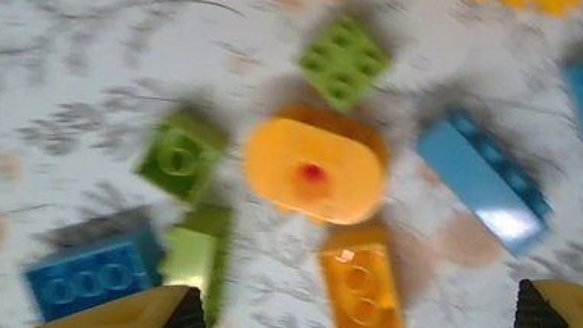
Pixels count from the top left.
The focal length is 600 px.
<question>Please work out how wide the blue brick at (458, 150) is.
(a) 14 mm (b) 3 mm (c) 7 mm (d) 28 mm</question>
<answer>d</answer>
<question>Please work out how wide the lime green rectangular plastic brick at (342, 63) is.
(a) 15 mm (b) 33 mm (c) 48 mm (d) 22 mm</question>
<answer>b</answer>
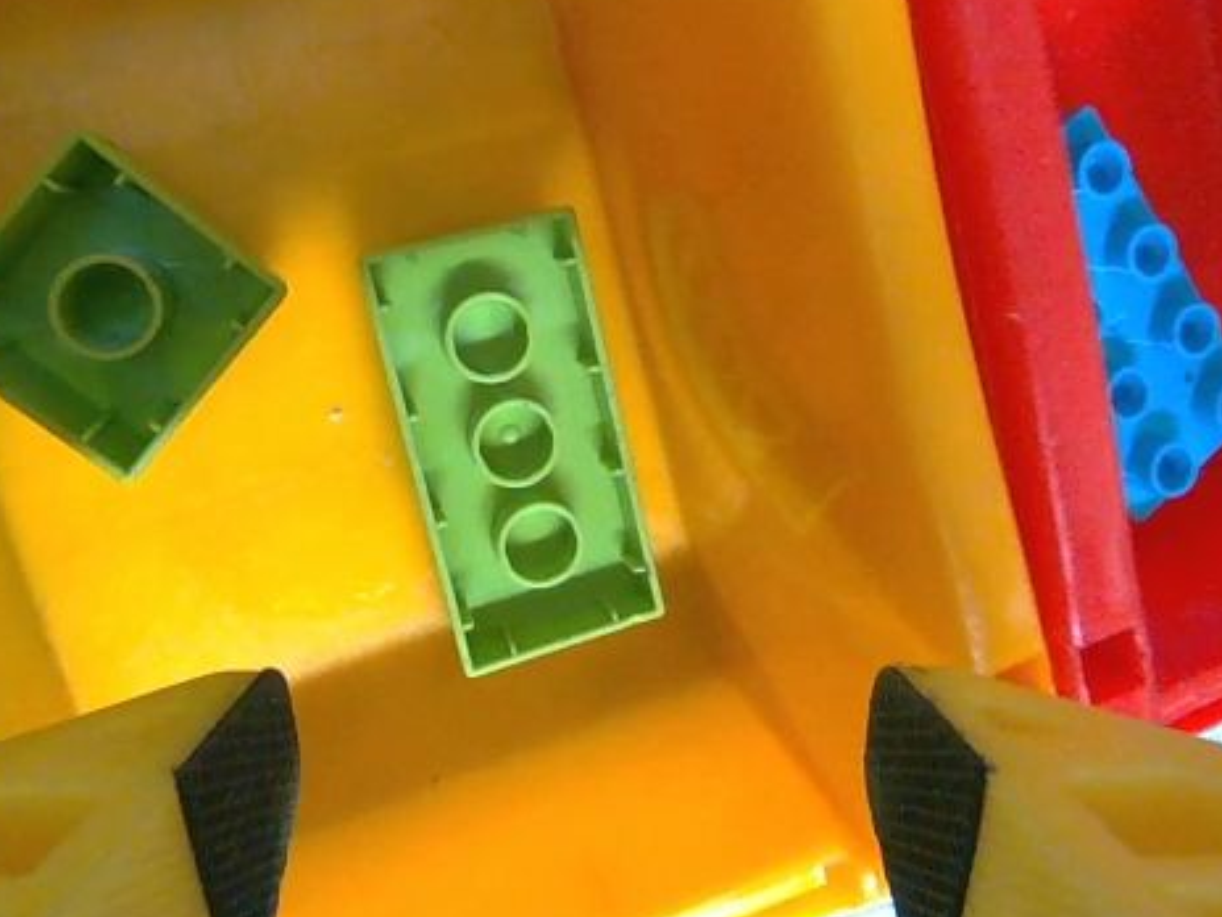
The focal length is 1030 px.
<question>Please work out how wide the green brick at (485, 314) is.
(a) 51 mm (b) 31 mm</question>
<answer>b</answer>
